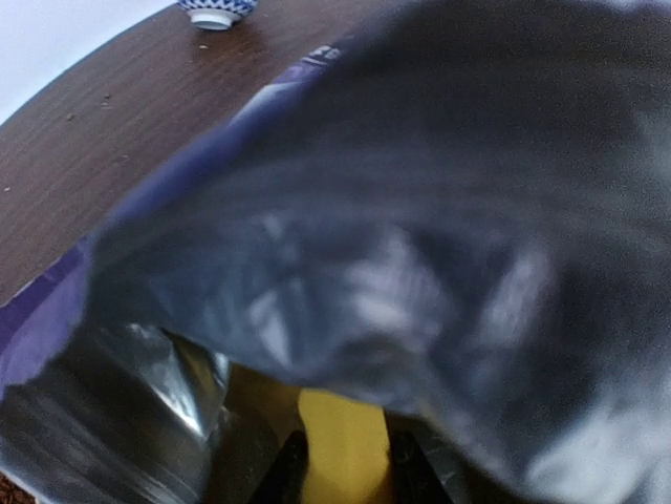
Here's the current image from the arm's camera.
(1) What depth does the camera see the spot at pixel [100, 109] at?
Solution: The camera is 300 millimetres from the spot at pixel [100, 109].
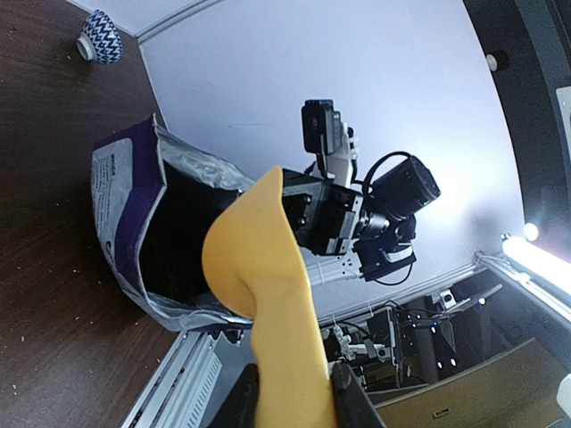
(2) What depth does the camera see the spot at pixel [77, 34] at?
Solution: The camera is 404 millimetres from the spot at pixel [77, 34].
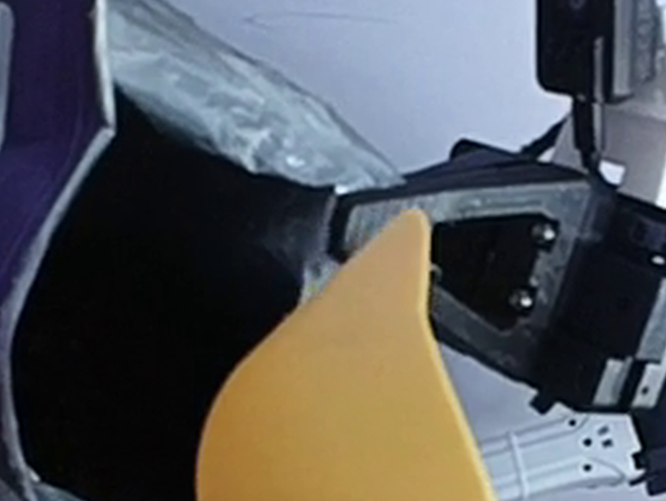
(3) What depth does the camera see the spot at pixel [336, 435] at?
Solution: The camera is 119 millimetres from the spot at pixel [336, 435].
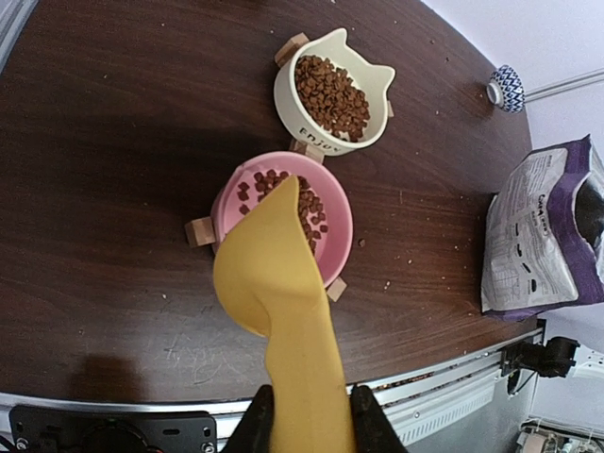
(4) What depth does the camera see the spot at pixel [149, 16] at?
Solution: The camera is 251 millimetres from the spot at pixel [149, 16].
